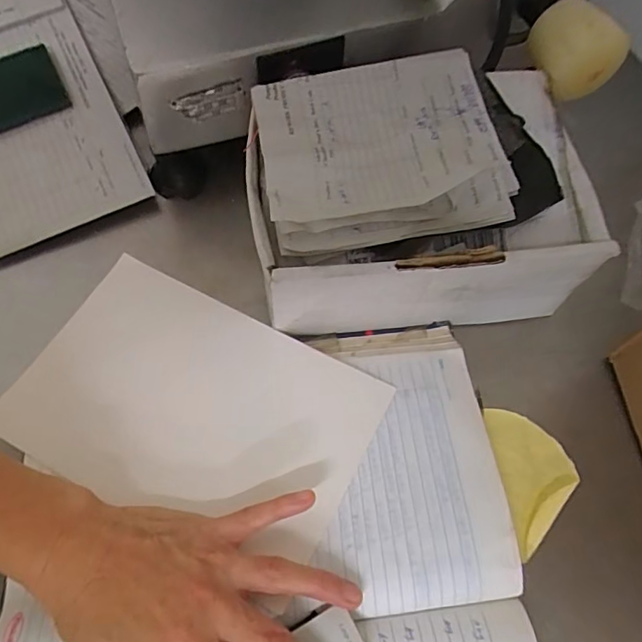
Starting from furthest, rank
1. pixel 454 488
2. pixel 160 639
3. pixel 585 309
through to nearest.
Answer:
pixel 585 309 > pixel 454 488 > pixel 160 639

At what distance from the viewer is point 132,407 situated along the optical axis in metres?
0.32

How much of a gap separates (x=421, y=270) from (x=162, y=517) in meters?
0.19

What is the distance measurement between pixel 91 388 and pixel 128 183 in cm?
16.0

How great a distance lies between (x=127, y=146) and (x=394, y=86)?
219mm

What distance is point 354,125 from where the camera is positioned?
308 millimetres

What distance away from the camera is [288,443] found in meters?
0.30

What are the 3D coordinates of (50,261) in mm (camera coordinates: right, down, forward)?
(-199, -44, 372)

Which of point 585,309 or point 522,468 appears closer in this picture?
point 522,468

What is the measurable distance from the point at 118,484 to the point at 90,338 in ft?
0.33

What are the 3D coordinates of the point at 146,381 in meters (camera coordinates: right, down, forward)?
(-0.113, 0.039, 0.328)

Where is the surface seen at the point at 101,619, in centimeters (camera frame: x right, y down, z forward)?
(-9.9, 13.4, 22.8)

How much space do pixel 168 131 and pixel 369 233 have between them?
6.68 inches

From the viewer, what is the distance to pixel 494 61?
323mm

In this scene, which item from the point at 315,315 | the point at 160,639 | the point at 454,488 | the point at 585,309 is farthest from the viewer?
the point at 585,309

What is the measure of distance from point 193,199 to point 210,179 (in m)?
0.02

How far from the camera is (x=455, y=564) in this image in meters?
0.26

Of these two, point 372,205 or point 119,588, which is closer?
point 119,588

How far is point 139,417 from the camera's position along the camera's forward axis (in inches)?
12.43

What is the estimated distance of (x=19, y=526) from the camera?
235 mm

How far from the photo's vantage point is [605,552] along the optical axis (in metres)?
0.29

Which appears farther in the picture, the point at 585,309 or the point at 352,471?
the point at 585,309

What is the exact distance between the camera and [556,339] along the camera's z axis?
353 mm
